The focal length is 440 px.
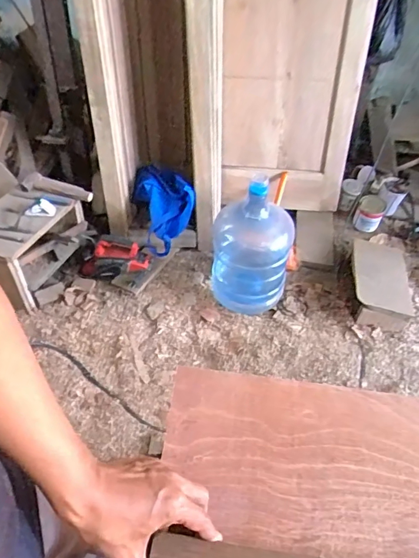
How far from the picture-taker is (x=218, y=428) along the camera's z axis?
541mm

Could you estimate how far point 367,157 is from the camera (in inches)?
76.54

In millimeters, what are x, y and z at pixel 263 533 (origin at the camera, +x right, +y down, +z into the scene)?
(58, 270, 471)

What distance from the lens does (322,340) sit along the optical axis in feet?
5.108

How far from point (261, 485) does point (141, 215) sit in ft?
4.711

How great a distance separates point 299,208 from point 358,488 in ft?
4.836

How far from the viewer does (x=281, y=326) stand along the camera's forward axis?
1.600 meters

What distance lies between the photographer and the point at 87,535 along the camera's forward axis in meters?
0.382

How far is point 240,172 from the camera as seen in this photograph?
186.0cm

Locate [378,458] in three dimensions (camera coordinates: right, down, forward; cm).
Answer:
(20.1, 21.4, 52.9)

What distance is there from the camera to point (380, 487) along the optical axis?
0.508m

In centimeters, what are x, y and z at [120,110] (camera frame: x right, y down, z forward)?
(-34.0, -64.5, 169.4)

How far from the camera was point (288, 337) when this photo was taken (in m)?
1.574

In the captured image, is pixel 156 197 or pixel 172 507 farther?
pixel 156 197

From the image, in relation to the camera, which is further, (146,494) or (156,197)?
(156,197)

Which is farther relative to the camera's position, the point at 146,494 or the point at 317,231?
the point at 317,231

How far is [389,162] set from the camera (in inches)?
77.65

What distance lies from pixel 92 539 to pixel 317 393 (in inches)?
12.62

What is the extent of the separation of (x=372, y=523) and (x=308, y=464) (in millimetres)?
86

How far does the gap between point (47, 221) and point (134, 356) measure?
558 millimetres

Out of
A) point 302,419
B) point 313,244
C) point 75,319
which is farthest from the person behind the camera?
point 313,244

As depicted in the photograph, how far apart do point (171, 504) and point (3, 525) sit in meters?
0.166

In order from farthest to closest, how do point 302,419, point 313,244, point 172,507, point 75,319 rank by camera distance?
point 313,244
point 75,319
point 302,419
point 172,507
